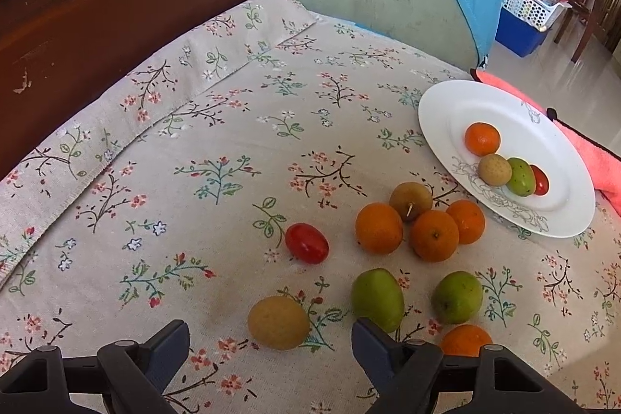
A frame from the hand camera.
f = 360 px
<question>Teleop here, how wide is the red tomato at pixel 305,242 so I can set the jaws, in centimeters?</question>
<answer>2.8 cm</answer>
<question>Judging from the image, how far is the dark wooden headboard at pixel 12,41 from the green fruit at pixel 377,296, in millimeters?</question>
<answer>271 mm</answer>
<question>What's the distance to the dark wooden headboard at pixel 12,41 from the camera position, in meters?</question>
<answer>0.156 m</answer>
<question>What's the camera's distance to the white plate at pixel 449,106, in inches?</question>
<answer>12.4 in</answer>
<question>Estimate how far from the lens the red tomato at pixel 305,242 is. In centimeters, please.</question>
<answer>20.6 cm</answer>
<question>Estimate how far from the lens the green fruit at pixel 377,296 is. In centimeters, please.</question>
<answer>18.1 cm</answer>
